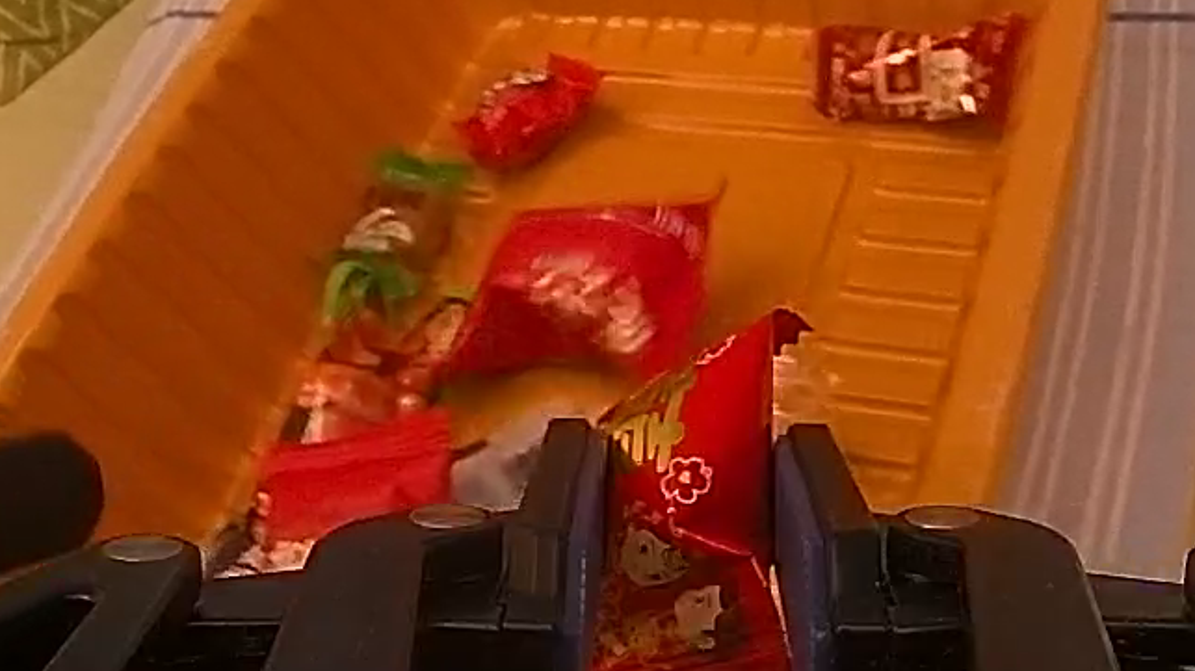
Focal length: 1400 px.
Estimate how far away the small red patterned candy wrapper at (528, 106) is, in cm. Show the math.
True span ≈ 3.8 cm
Edge pixels: (477, 163), (574, 58)
Span in the image = √((574 − 477)² + (163 − 58)²) = 143 px
Depth = focal length × true span / span in the image = 1400 × 3.8 / 143 = 37.2 cm
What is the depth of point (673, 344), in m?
0.296
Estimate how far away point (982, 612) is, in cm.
8.3
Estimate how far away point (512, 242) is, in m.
0.312
